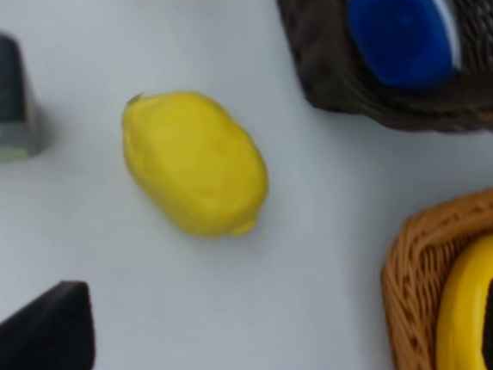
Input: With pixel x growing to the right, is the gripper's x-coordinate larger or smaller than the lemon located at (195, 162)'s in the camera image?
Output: larger
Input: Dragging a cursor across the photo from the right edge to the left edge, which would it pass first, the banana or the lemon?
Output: the banana
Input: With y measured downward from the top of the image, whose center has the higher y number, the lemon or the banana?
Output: the banana
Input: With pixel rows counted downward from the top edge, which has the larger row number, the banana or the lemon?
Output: the banana
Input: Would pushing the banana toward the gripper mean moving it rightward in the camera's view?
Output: no
